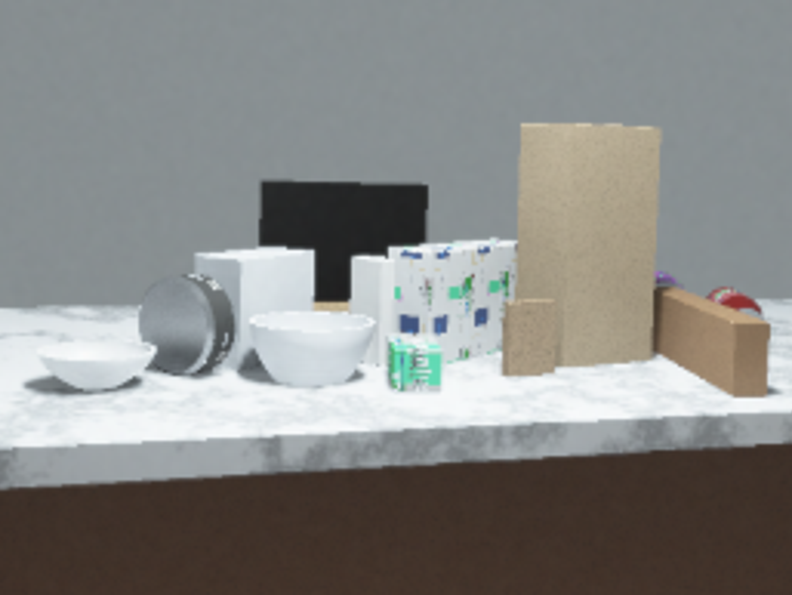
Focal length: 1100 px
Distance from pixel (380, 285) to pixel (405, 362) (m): 0.119
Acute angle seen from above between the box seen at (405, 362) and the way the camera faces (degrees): 4
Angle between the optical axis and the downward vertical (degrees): 82
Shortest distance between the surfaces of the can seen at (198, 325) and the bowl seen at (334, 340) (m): 0.012
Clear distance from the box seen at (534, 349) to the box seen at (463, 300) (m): 0.066
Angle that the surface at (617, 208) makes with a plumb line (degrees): 0
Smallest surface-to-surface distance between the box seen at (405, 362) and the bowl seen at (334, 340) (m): 0.015
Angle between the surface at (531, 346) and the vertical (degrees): 0
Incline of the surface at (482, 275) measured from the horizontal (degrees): 90
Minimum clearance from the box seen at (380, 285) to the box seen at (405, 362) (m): 0.029
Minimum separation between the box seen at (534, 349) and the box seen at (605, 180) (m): 0.022
